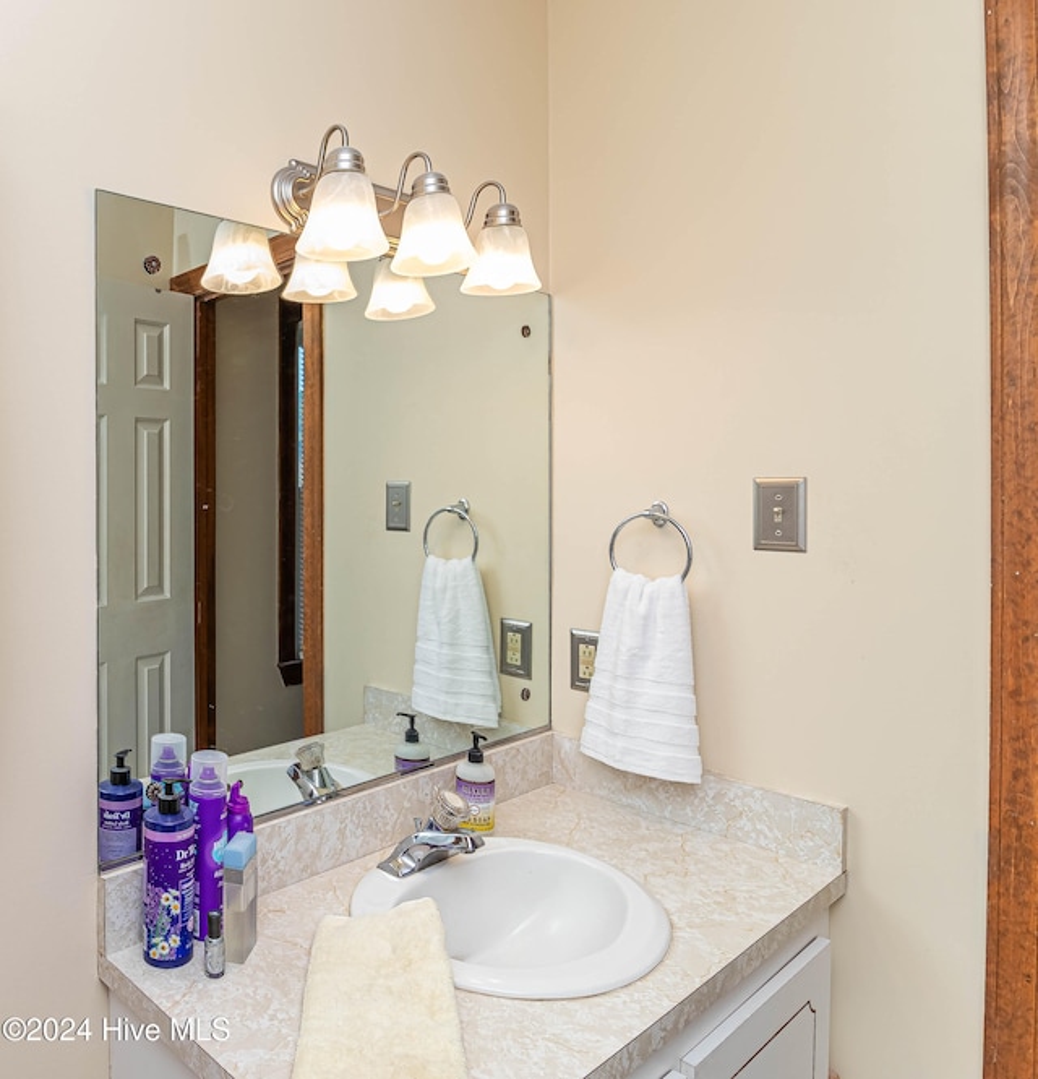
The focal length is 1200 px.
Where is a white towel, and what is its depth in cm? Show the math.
Pixel: (644, 682)
Edges: (641, 576), (646, 774)
Apparent span = sqrt((646 - 641)**2 + (774 - 576)**2) = 198 px
Actual span ~ 32.4 cm
Distance = focal length * actual span / apparent span = 1200 * 32.4 / 198 = 196.4 cm
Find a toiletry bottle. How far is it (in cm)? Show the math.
Pixel: (208, 833)
Edges: (203, 938), (210, 750)
Apparent span = sqrt((210 - 203)**2 + (938 - 750)**2) = 188 px
Actual span ~ 25.0 cm
Distance = focal length * actual span / apparent span = 1200 * 25.0 / 188 = 159.6 cm
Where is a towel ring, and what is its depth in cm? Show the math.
Pixel: (659, 521)
Edges: (618, 524), (691, 539)
Apparent span = sqrt((691 - 618)**2 + (539 - 524)**2) = 75 px
Actual span ~ 12.6 cm
Distance = focal length * actual span / apparent span = 1200 * 12.6 / 75 = 201.6 cm
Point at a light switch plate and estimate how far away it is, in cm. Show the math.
Pixel: (780, 513)
Edges: (780, 479), (780, 549)
Apparent span = 549 - 479 = 70 px
Actual span ~ 11.0 cm
Distance = focal length * actual span / apparent span = 1200 * 11.0 / 70 = 188.6 cm
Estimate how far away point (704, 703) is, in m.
1.982
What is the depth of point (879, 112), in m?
1.773
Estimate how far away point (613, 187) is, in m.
2.094
